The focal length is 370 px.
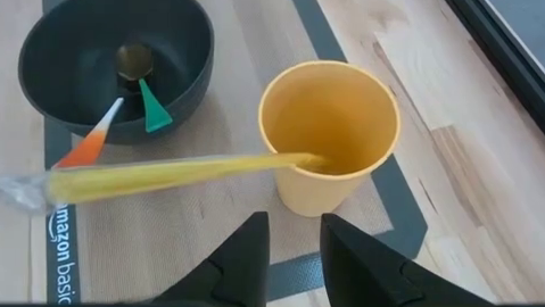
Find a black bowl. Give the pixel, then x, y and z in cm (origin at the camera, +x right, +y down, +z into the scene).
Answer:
[83, 66], at (-16.7, -7.7, 32.3)

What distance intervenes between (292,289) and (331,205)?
6.8 centimetres

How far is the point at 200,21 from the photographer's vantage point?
303mm

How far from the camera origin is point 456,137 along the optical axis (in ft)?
1.076

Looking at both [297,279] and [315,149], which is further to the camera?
[315,149]

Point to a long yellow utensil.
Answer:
(181,172)

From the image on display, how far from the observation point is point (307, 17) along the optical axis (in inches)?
15.58

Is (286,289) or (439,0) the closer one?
(286,289)

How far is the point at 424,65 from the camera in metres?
0.366

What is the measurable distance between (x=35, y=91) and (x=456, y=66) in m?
0.368

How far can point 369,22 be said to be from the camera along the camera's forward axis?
0.393 metres

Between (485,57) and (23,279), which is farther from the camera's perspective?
(485,57)

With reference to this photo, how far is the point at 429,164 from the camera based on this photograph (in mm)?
315

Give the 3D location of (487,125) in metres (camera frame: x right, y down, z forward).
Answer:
(0.191, -0.025, 0.334)

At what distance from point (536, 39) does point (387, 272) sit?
1.835 metres

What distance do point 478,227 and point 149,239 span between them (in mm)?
257

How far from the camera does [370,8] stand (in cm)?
40.2

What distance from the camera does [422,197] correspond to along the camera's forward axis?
302 millimetres

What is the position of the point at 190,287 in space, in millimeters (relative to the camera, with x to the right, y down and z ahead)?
(-14, 23, 62)

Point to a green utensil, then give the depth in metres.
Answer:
[154,108], 0.245 metres

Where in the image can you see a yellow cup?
[333,174]
